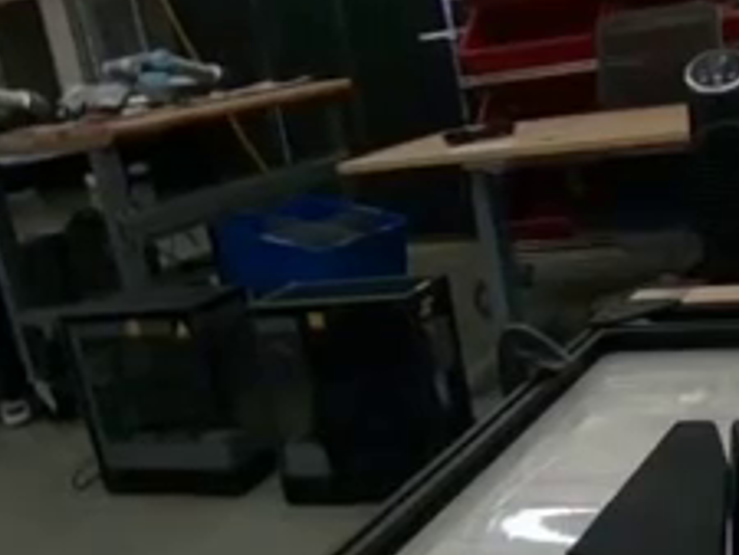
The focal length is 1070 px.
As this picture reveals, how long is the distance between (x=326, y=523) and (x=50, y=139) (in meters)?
1.765

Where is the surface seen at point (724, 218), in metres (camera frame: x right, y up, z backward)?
(0.608, 0.103, -1.763)

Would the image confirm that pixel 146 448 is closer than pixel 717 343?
No

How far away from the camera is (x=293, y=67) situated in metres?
4.868

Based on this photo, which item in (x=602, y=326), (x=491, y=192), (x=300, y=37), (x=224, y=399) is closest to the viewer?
(x=602, y=326)

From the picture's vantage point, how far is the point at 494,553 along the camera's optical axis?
0.536 metres

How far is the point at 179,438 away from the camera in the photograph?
316.8 centimetres

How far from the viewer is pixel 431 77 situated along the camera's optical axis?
4.485 metres

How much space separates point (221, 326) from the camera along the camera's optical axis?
3089mm

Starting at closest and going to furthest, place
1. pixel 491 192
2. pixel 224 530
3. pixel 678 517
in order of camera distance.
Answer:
pixel 678 517 < pixel 224 530 < pixel 491 192

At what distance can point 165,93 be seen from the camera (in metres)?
4.331

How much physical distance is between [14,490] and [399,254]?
1334 millimetres

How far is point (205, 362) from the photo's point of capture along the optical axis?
3.055 metres

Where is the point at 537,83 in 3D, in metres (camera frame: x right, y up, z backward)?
(0.636, 0.737, -4.016)

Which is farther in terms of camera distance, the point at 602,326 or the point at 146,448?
the point at 146,448

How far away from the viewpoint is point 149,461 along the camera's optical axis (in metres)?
3.206

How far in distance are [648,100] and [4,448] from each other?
96.60 inches

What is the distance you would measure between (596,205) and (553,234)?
20.2cm

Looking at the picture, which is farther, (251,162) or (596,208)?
(251,162)

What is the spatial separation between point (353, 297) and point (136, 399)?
2.652 feet

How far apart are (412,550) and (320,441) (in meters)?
2.301

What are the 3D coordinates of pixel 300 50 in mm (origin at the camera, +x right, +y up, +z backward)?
(-277, 990, -4848)

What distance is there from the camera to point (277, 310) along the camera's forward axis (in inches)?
111.79
